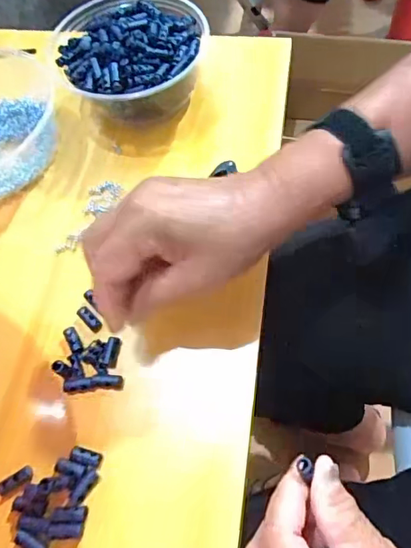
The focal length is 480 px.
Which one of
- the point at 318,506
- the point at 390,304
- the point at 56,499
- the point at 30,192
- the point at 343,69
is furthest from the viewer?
the point at 343,69

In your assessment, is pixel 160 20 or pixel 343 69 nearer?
pixel 160 20

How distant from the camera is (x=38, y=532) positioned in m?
0.316

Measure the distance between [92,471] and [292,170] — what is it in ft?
0.708

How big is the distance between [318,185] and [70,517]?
0.779 ft

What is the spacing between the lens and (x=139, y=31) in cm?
37.8

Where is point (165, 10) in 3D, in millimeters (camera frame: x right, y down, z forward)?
(-37, -239, 414)

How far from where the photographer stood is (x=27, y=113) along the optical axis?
1.442 feet

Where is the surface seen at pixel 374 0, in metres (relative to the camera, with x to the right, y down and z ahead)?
(0.456, -0.745, 1.157)

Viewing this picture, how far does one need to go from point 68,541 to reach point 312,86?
80.3 cm

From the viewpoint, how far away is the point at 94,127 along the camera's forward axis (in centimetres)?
42.1

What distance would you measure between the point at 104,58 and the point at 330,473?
1.088 feet

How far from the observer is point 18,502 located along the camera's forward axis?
0.323 m

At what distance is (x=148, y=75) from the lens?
1.229 ft

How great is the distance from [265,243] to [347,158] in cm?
7.2

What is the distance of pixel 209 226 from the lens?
0.903 feet

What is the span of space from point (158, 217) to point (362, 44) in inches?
27.83

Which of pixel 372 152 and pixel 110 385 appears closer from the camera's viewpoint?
pixel 372 152

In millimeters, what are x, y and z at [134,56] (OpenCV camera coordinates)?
(-57, -174, 373)

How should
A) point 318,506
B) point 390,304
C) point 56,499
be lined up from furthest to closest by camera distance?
point 390,304, point 56,499, point 318,506

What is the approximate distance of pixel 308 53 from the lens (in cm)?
81.2

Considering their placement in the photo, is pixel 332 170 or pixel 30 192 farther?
pixel 30 192

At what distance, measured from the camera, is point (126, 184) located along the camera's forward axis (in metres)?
0.419
